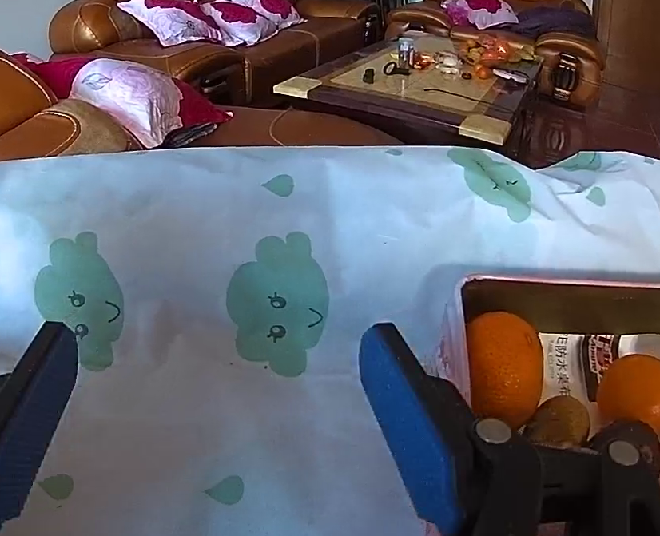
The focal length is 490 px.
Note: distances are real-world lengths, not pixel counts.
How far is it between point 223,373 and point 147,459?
51 mm

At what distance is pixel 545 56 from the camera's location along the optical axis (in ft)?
9.072

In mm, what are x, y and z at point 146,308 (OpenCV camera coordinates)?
(-81, 20, 209)

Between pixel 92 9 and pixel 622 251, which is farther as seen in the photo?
pixel 92 9

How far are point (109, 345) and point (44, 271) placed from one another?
4.6 cm

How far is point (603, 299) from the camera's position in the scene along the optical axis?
0.657 ft

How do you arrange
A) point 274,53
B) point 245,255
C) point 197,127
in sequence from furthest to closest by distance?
point 274,53 > point 197,127 > point 245,255

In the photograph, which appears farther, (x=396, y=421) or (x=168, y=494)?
(x=168, y=494)

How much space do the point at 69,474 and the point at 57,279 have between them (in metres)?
0.092

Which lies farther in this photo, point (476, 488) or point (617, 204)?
point (617, 204)

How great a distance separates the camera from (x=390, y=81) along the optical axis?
1.631m

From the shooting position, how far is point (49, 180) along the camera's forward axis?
215 mm

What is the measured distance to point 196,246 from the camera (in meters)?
0.209

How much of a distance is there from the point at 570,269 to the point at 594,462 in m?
0.157

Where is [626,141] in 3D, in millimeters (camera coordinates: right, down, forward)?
(1914, -686, 2618)

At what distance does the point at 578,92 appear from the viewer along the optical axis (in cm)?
280.0

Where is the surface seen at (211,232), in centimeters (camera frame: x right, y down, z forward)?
(-5.2, -1.5, 21.1)

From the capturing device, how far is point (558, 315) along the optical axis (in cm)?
20.8

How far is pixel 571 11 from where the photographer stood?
2887 mm

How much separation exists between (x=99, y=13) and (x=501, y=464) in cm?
248.9

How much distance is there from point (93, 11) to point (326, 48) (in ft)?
4.382

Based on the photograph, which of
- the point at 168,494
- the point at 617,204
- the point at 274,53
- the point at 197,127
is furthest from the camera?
the point at 274,53

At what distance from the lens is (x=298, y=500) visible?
6.38 inches
